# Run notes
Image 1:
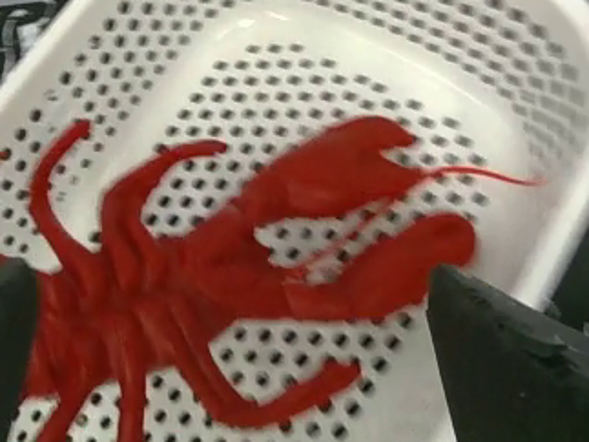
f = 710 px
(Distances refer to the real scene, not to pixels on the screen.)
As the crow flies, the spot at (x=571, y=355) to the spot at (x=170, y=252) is 24 cm.
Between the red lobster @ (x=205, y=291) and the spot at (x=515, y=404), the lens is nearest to the spot at (x=515, y=404).
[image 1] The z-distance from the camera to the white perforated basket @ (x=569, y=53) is 30 cm.
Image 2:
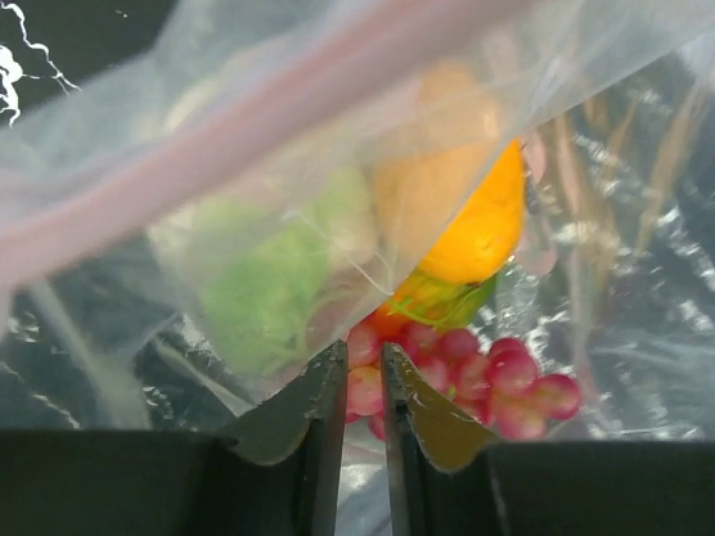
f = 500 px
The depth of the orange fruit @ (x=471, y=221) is 19 cm.
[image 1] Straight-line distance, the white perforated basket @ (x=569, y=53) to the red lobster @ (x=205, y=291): 18 cm.
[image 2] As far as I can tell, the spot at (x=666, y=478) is 3 cm from the camera.
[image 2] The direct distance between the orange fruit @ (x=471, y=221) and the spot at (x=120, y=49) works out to 21 cm.
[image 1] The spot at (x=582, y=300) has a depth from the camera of 34 cm.
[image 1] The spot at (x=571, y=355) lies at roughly 10 cm from the camera.
